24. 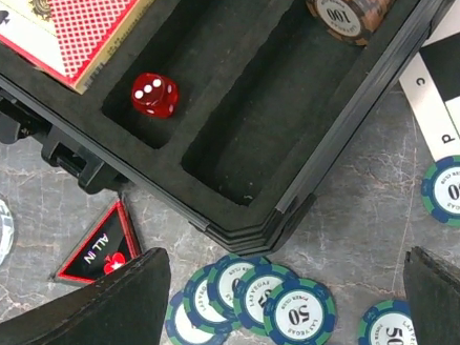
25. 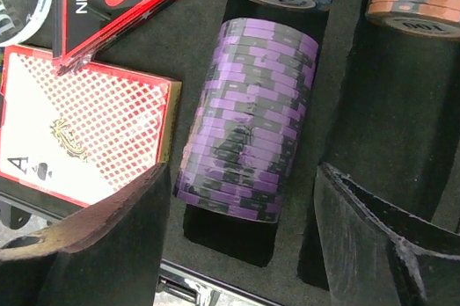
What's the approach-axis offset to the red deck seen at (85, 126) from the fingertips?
0.9 inches.

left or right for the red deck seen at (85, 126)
Left.

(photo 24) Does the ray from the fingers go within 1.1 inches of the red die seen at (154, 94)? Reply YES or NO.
NO.

